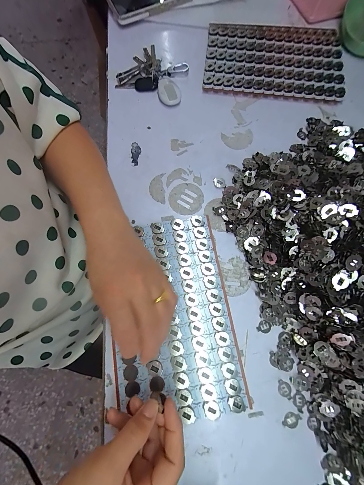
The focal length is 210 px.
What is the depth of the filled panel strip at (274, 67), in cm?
39.4
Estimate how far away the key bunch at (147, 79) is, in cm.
39.6
